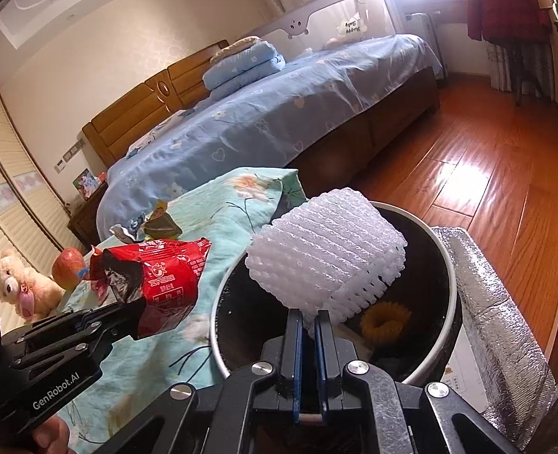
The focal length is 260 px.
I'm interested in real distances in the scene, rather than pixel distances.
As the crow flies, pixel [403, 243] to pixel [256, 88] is 83.4 centimetres.
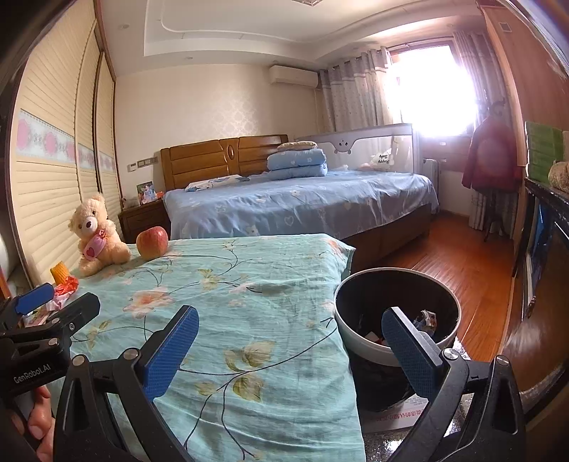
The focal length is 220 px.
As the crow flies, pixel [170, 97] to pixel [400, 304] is 306.0 centimetres.
